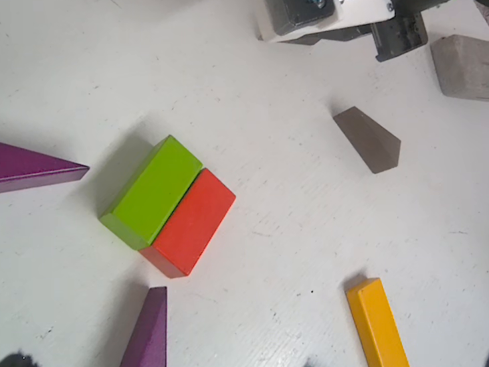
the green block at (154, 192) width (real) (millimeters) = 30
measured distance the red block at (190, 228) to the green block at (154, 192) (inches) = 1.2
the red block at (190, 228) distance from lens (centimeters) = 27.9
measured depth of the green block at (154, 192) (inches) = 10.8
